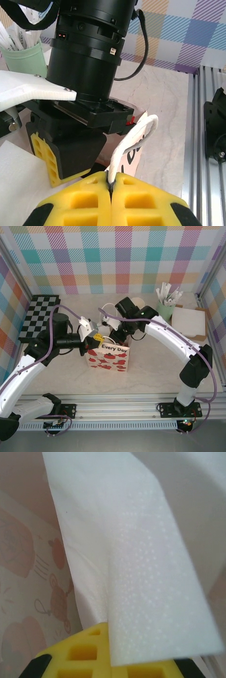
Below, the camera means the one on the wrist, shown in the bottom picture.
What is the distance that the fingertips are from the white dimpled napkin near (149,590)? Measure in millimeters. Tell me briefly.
My estimate: 47 millimetres.

